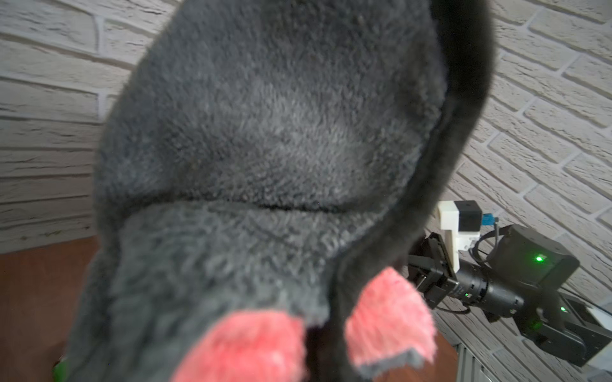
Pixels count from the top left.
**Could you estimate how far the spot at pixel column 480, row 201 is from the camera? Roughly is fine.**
The depth is 60 cm.

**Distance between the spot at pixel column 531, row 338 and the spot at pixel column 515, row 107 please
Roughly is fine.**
Somewhere around 50 cm.

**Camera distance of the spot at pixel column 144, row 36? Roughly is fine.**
The spot at pixel column 144, row 36 sits about 30 cm away.

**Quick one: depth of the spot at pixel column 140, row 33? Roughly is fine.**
Roughly 30 cm from the viewpoint.

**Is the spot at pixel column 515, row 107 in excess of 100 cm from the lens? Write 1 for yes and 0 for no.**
0

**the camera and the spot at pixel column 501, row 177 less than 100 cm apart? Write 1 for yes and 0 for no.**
1

